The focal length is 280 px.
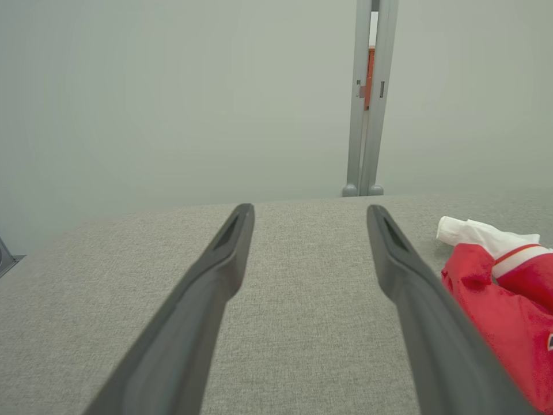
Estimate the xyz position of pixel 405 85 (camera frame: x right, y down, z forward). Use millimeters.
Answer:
(292, -278, 607)

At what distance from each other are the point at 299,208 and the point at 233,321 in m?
0.207

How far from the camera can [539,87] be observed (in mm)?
594

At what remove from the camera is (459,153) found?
0.682 m

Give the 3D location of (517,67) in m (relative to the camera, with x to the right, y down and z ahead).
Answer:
(0.550, -0.321, 0.573)

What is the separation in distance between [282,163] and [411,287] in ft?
2.165

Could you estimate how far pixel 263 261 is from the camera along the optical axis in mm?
305

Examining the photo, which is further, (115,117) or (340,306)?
(115,117)

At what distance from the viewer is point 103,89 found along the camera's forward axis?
24.90 inches

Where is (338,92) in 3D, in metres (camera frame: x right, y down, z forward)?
(0.142, -0.264, 0.627)

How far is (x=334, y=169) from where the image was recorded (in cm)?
72.5

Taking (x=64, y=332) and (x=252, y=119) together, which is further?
(x=252, y=119)

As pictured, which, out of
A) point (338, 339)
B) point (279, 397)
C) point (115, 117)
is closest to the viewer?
point (279, 397)

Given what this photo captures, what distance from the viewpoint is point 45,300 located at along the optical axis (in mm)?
297

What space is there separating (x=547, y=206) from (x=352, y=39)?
472 mm

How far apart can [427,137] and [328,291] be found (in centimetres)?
57.7

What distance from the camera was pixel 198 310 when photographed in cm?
6.7

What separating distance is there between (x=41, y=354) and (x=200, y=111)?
53.6cm

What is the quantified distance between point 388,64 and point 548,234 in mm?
454

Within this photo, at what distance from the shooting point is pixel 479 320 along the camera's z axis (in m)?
0.177

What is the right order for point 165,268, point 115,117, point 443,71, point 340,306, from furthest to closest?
1. point 115,117
2. point 443,71
3. point 165,268
4. point 340,306

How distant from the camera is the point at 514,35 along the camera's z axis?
54.2 centimetres

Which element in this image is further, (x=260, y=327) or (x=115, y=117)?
(x=115, y=117)
